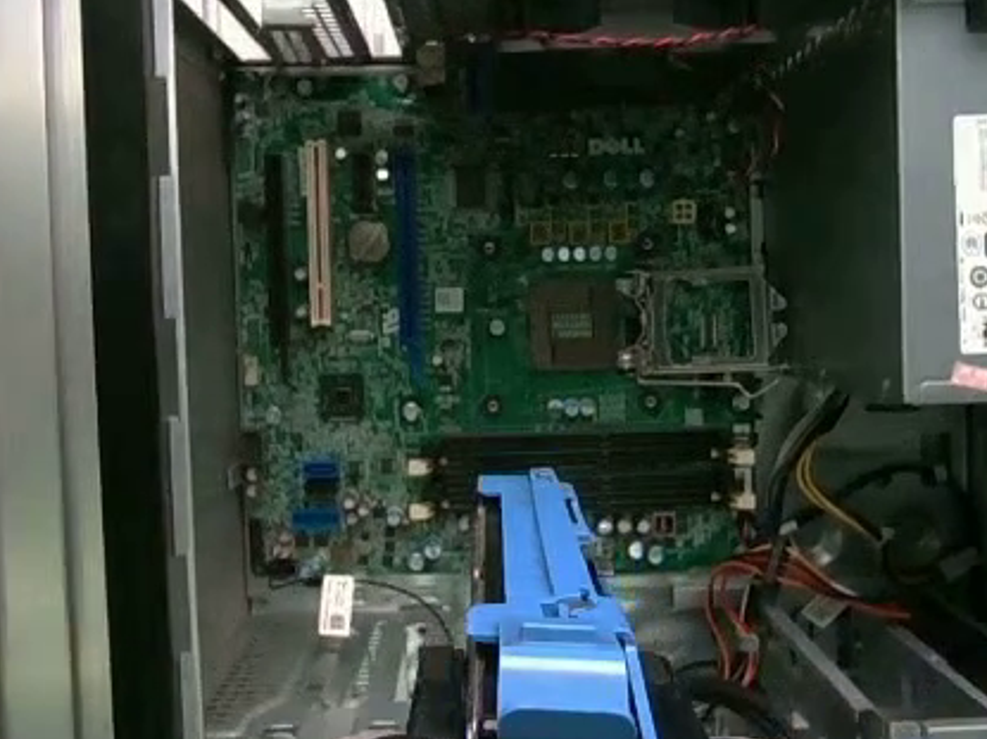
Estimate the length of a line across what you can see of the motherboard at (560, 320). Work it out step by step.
True size ≈ 24.6 cm
Edge pixels: (240, 324), (772, 319)
Apparent size = √((772 − 240)² + (324 − 319)²) = 532 px
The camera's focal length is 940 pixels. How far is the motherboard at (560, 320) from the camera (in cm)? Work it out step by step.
Distance = focal length × true size / apparent size = 940 × 24.6 / 532 = 43.5 cm
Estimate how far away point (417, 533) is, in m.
0.447
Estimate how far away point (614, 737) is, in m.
0.112
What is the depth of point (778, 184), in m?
0.426
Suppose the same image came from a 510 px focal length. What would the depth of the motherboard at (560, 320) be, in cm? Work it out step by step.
Distance = focal length × true size / apparent size = 510 × 24.6 / 532 = 23.6 cm
